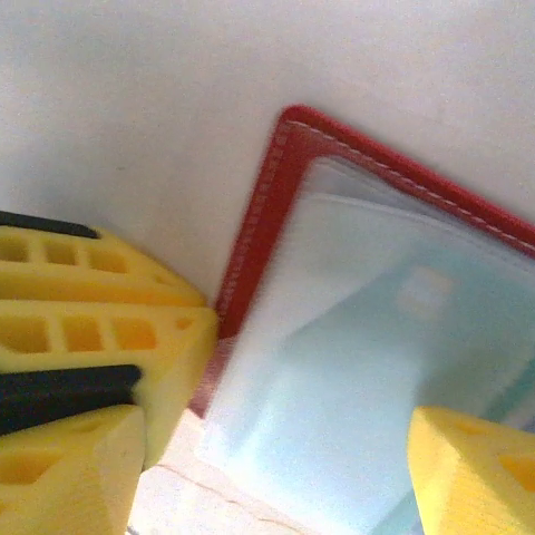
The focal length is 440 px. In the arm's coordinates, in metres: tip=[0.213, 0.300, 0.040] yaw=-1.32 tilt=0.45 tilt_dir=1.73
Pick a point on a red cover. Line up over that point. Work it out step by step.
Red cover: pixel (307, 136)
Where the gripper would land: (307, 374)
Error right in the image ≈ -0.005 m
Error up in the image ≈ 0.056 m
Image right, in the arm's axes = (cos(yaw), sin(yaw)) = (cos(-1.32), sin(-1.32)) = (0.248, -0.969)
Image up, in the arm's axes = (-sin(yaw), cos(yaw)) = (0.969, 0.248)
Move = error right × image right + error up × image up = -0.005 × (0.248, -0.969) + 0.056 × (0.969, 0.248) = (0.053, 0.019) m
Goal = tip + move = (0.213, 0.300) + (0.053, 0.019) = (0.266, 0.319) m
Distance to move = √(0.053² + 0.019²) = 0.056 m
Lined up to begin with (within 0.02 m)? 0.056 ≥ 0.02, so no
